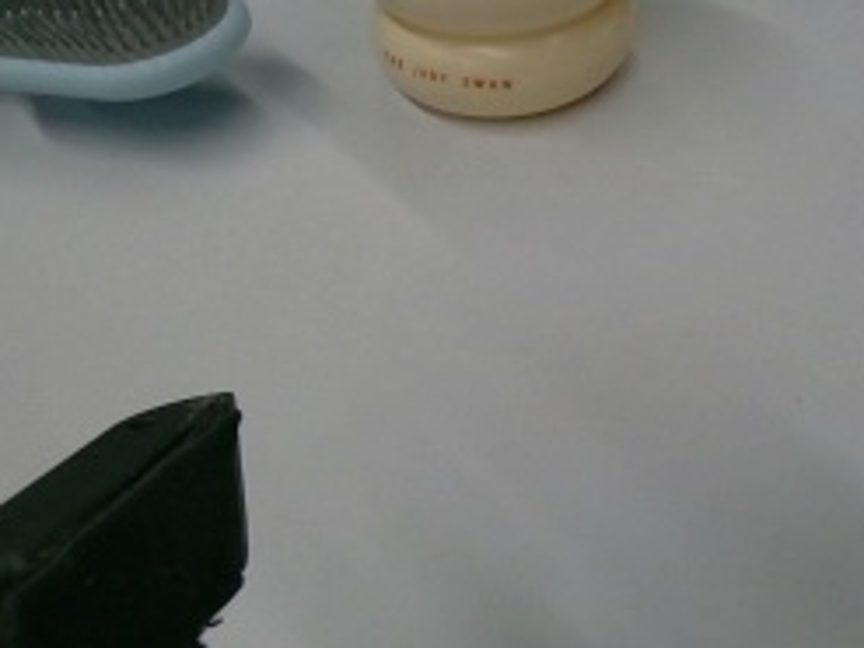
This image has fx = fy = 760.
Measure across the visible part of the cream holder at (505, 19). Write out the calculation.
True span ≈ 9.5 cm
Edge pixels: (376, 29), (634, 29)
Span in pixels = 634 - 376 = 258 px
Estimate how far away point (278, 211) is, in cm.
26.2
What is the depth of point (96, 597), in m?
0.06
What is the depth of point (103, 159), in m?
0.29
